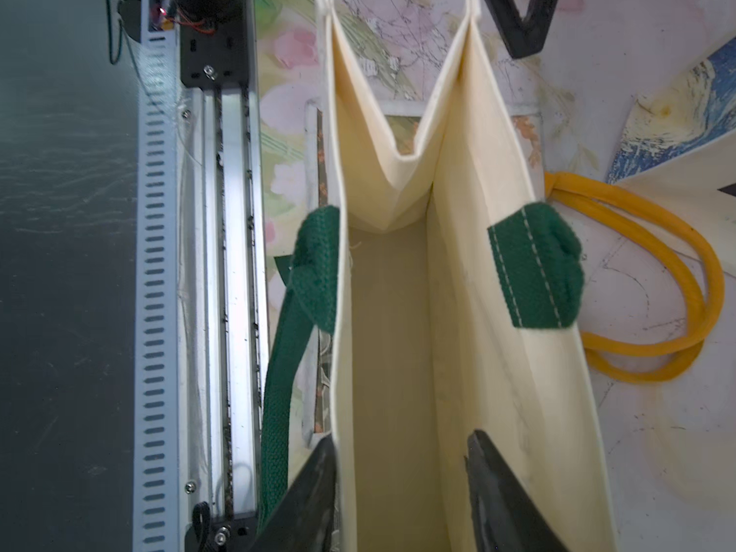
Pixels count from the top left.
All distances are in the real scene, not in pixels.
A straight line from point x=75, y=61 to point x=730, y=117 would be 661 mm long.
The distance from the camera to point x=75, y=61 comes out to 392 mm.
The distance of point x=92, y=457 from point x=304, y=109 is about 382 mm.
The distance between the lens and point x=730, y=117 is 254 mm.
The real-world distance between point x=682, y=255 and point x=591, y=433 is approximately 367 mm.
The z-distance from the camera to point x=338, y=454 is 90 mm.
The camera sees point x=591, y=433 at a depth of 88 mm.
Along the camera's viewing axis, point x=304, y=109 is 373 mm out.
